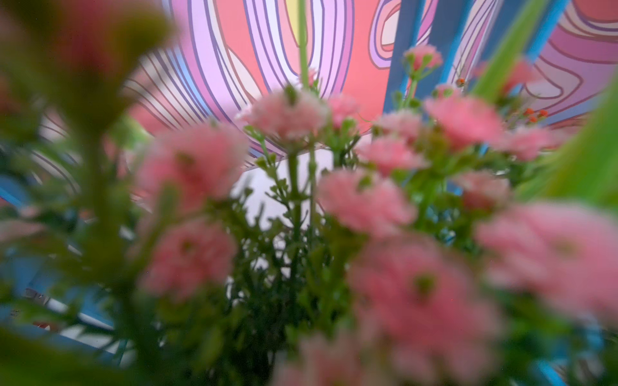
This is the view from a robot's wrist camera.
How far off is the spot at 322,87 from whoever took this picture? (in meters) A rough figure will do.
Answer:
Close to 0.43m.
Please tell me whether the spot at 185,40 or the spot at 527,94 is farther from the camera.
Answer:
The spot at 527,94 lies farther out.
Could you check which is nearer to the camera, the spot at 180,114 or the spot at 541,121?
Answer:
That's the spot at 180,114.
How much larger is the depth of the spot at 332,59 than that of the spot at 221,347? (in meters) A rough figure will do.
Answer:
The spot at 332,59 is 0.34m farther back.
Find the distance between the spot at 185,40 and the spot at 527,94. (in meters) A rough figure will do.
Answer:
The distance is about 0.69m.
